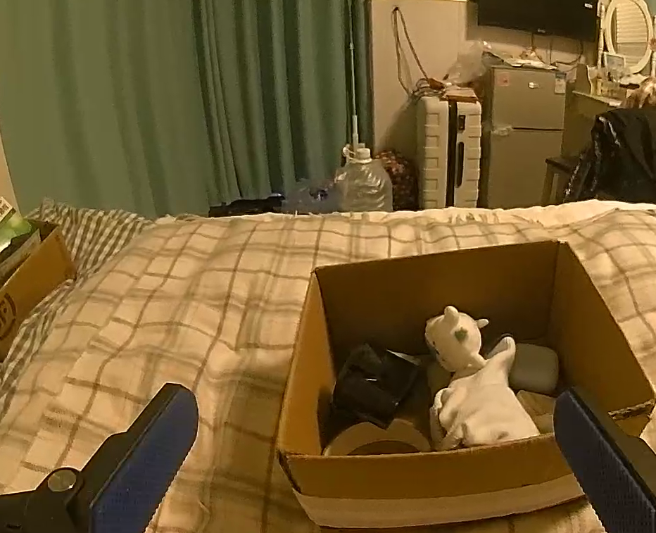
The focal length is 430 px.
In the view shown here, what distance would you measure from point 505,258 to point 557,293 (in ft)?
0.195

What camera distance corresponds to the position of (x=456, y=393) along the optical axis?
0.276 m

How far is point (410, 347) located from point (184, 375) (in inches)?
8.43

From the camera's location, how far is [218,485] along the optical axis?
28.6 centimetres

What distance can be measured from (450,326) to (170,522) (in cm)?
25.9

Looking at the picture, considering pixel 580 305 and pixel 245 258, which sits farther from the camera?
pixel 245 258

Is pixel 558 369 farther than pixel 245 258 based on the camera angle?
No

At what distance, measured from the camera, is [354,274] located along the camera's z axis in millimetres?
365

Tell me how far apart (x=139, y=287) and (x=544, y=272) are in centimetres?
44.6

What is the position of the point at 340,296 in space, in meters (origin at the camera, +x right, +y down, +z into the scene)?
(0.010, 0.026, 0.375)

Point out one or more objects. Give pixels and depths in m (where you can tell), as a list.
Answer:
- grey case (536, 367): 0.328 m
- smaller cardboard box (8, 286)
- white plush toy (473, 381): 0.284 m
- open cardboard box (427, 469): 0.206 m
- water jug (364, 184)

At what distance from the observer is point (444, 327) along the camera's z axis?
326 mm

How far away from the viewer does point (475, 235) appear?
51.6 cm

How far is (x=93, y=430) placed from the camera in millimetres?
309

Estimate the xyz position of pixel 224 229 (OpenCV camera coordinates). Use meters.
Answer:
(-0.154, -0.053, 0.626)

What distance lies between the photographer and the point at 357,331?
39.2cm

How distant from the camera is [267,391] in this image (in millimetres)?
367

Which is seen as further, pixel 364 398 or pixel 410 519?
pixel 364 398
